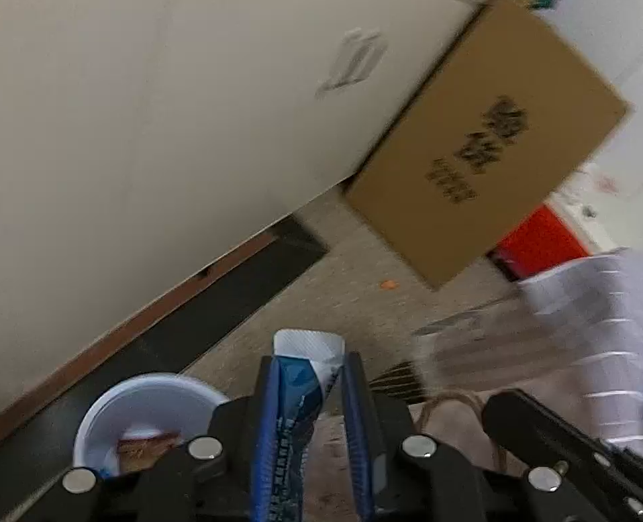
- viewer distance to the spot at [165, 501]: 6.0 cm
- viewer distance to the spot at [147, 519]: 5.5 cm
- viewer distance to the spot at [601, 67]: 122.8 cm
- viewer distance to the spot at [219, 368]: 84.3 cm
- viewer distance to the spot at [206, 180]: 57.2 cm
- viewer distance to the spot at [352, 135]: 95.4 cm
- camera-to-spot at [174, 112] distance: 38.8 cm
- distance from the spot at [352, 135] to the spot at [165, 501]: 96.3 cm
